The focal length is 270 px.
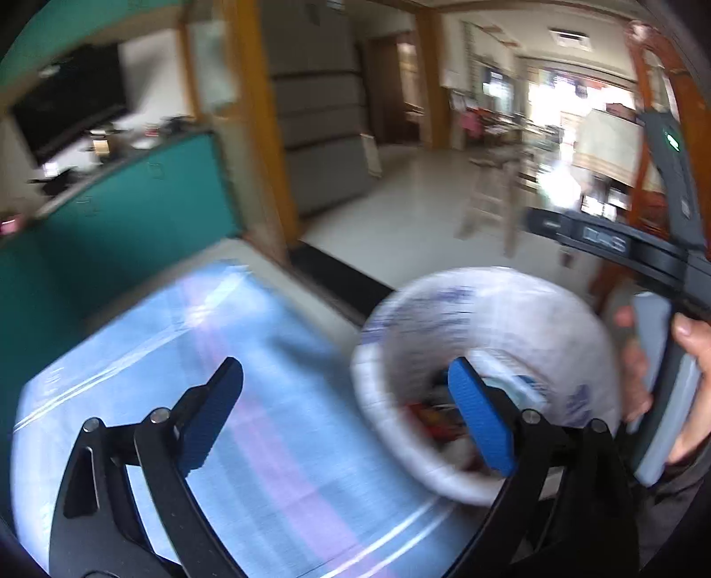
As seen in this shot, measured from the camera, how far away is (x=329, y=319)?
39.96 inches

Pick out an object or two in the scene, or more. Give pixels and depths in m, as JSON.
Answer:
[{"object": "blue cloth", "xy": [266, 400], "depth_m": 0.203}]

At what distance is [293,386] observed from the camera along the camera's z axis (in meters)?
0.211

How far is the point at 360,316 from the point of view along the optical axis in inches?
38.92

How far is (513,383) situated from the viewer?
0.282 meters

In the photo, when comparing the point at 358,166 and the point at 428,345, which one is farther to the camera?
the point at 358,166

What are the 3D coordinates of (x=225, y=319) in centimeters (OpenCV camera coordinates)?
(-13.2, 3.7, 28.2)

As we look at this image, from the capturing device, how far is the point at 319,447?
166 millimetres

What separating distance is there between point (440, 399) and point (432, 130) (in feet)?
13.608

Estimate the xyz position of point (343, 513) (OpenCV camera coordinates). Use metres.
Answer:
(-0.001, 0.140, 0.125)

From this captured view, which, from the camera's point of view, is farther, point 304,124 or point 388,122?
point 388,122

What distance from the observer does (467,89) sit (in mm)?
3322

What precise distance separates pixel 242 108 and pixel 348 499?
1.259m

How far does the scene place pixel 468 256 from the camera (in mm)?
1214

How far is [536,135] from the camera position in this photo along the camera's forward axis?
11.960 ft

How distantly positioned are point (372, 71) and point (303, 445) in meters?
5.081

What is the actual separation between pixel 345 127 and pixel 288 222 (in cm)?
88.6

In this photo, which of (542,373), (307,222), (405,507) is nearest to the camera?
(405,507)
